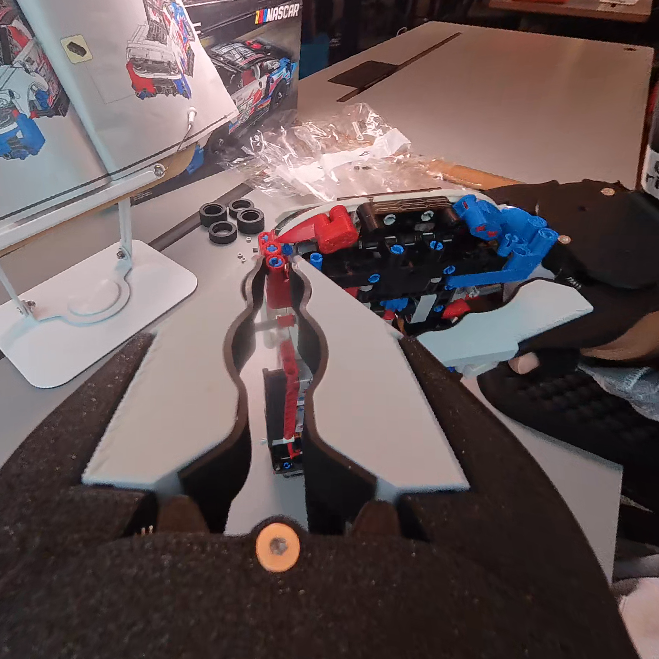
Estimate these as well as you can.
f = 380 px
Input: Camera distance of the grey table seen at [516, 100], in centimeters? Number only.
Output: 95
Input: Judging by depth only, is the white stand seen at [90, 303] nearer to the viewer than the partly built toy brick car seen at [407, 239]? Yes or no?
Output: no
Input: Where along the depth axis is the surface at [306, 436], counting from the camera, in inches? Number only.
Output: 3
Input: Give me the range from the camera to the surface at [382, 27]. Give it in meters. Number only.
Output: 3.72
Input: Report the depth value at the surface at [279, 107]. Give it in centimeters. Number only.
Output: 70
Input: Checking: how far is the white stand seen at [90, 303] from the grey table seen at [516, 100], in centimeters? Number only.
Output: 104
